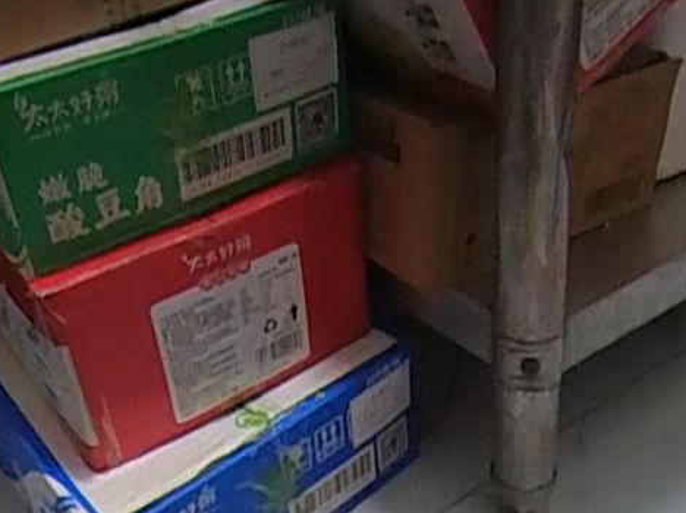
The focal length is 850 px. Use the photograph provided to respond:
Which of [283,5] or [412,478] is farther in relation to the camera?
[412,478]

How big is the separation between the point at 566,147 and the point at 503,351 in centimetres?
14.9

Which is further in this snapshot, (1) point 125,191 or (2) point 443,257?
(2) point 443,257

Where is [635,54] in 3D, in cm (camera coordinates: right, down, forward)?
(22.2, -15.3, 65.3)

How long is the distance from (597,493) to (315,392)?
0.835 ft

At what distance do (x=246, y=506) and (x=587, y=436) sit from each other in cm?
32.7

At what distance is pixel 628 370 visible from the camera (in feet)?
2.645

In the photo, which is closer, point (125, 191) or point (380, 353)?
point (125, 191)

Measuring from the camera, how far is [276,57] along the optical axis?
536 millimetres

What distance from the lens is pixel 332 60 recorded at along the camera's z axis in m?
0.567

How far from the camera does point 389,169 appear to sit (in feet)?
1.989

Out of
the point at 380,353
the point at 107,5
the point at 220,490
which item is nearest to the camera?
the point at 107,5

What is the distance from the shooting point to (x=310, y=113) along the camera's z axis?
58.7 centimetres

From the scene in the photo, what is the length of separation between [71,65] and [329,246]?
0.776 feet

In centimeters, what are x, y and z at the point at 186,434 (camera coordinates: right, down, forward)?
(-11.4, 13.0, 61.9)

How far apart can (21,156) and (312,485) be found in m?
0.343

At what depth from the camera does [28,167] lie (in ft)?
1.562

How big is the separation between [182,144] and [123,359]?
0.148 metres

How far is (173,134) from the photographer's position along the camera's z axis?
20.38 inches

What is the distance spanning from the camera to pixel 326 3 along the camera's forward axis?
53.3cm

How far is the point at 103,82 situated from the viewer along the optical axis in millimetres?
479

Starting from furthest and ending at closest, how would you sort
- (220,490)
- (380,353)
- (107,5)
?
(380,353) > (220,490) > (107,5)

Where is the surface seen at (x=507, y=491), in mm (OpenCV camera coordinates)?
(128, 183, 674)
